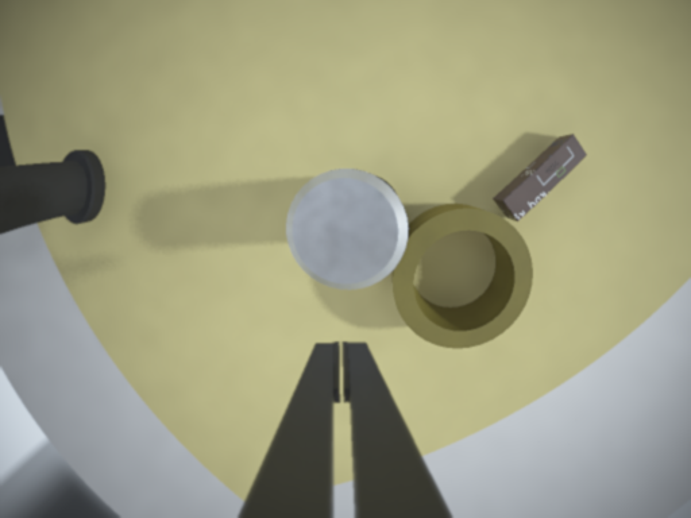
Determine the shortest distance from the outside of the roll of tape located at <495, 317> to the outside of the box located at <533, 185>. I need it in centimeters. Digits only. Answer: 0.9
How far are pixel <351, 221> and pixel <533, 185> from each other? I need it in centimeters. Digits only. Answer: 16.8
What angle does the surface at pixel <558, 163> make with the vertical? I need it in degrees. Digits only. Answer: 90
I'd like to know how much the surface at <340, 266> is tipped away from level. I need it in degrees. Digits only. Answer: 0
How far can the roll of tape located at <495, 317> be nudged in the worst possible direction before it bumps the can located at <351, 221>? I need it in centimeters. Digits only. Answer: 1.0
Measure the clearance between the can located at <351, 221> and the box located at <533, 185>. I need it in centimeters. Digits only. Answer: 7.9
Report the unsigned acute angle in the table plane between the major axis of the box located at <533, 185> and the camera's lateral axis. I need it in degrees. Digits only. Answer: 43
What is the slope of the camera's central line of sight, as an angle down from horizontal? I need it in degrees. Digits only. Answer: 74
